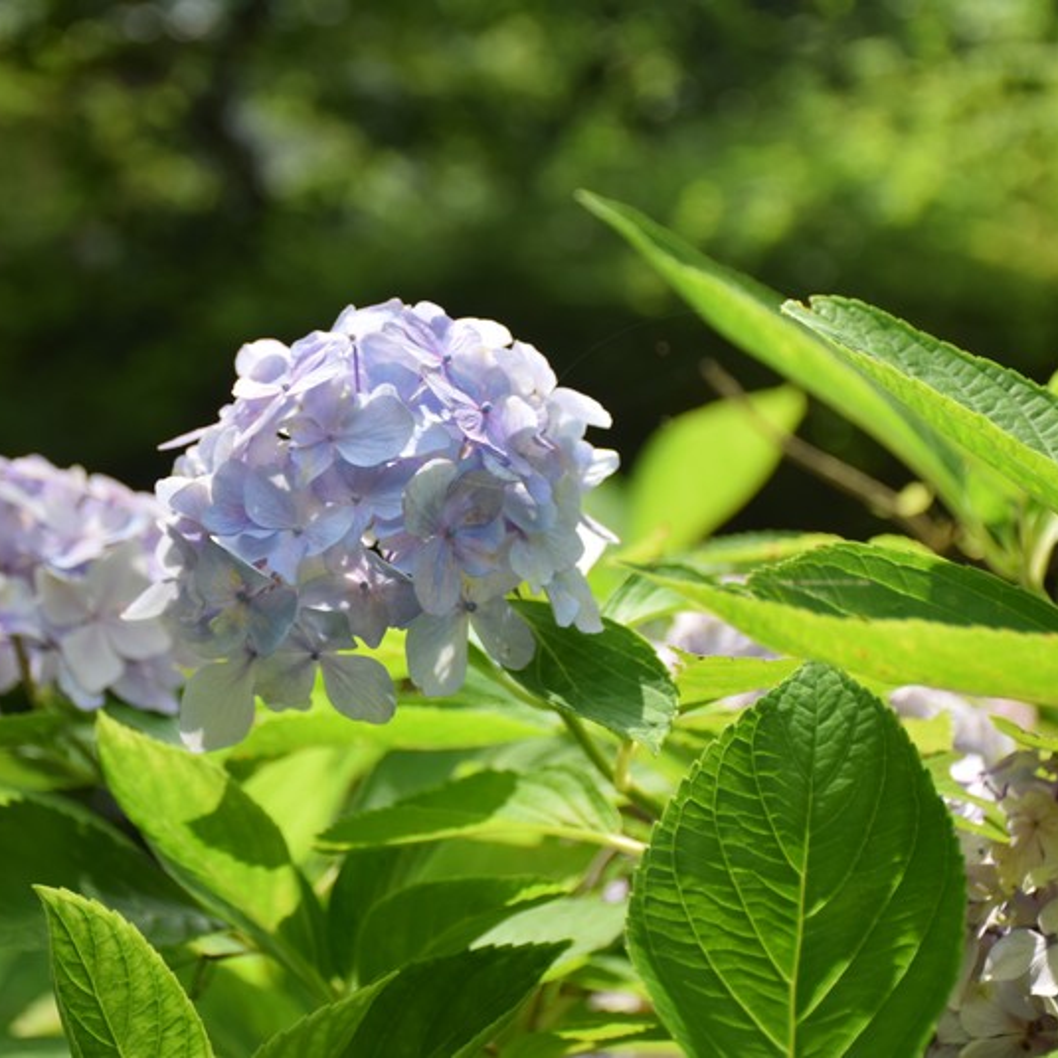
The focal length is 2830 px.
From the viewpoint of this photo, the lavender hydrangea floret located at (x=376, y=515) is 79.6 centimetres away.
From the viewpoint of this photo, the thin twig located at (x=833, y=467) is 111.1 centimetres away.
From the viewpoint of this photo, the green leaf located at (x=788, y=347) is 95.8 centimetres away.
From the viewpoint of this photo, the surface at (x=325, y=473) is 79.7 centimetres away.
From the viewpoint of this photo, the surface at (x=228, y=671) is 83.9 centimetres away.
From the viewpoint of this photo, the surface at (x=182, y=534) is 82.6 centimetres away.
